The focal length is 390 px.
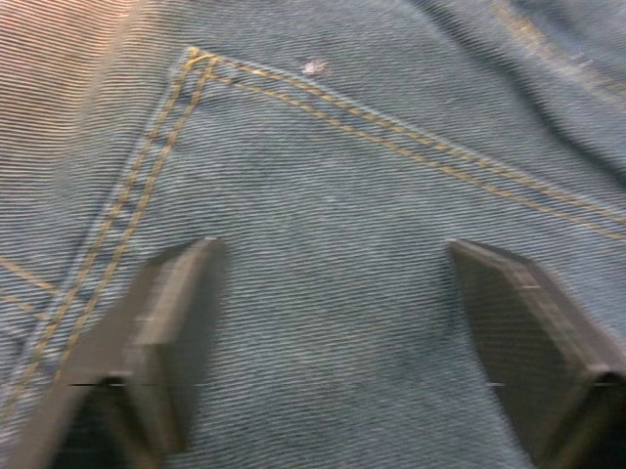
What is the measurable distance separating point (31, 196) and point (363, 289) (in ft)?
0.291

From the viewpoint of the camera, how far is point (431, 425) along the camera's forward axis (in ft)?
0.308

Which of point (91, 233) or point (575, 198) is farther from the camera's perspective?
point (575, 198)

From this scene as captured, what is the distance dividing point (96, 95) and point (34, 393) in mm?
78

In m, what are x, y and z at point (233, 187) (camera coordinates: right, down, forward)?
(-0.021, -0.012, 0.103)

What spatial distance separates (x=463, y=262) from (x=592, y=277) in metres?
0.053

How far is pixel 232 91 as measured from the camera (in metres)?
0.109

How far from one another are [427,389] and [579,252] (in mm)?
62

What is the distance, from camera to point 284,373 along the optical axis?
0.092 meters

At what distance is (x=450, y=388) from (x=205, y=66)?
0.357ft

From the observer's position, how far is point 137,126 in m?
0.102

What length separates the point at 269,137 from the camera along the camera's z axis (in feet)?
0.350

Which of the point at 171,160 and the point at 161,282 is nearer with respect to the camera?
the point at 161,282

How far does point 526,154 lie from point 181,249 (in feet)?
0.337

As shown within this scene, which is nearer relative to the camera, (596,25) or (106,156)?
(106,156)

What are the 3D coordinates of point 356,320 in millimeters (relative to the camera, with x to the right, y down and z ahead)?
(11, 23, 100)

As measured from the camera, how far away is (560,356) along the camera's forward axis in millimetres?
61

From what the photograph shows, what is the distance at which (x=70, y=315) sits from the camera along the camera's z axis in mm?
87

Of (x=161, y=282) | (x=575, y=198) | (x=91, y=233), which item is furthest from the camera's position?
(x=575, y=198)

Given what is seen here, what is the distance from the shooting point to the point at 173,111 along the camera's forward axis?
10.4 cm

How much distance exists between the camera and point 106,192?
96mm

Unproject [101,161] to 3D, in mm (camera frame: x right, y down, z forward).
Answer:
(-55, -18, 100)

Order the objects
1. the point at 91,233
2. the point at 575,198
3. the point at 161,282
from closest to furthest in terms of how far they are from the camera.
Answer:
the point at 161,282, the point at 91,233, the point at 575,198
